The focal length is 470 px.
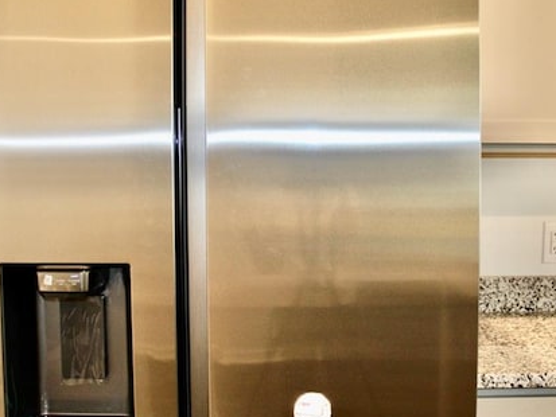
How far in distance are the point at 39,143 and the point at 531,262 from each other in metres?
1.43

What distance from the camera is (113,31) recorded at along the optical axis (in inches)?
31.2

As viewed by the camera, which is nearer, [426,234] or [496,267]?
[426,234]

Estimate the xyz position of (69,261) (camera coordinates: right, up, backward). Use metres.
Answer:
(-0.35, -0.09, -0.82)

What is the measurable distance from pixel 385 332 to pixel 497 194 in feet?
3.02

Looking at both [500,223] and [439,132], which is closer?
[439,132]

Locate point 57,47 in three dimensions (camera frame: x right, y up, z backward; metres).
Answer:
(-0.36, 0.27, -0.80)

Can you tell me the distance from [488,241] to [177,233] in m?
1.10

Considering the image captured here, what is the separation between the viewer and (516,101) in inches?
48.2

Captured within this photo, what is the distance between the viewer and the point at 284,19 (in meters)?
0.77

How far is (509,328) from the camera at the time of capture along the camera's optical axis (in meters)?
1.31

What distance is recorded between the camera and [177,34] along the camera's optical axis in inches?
31.9

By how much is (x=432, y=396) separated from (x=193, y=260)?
0.47 m

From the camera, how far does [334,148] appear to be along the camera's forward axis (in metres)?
0.77

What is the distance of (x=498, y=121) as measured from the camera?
123cm

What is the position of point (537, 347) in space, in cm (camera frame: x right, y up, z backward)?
(64, -34, -114)

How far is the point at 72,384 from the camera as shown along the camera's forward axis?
0.89 m

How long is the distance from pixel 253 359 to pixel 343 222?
28 cm

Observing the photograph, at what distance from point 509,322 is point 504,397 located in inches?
17.1

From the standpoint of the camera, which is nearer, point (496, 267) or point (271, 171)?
point (271, 171)

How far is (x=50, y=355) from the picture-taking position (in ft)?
2.92
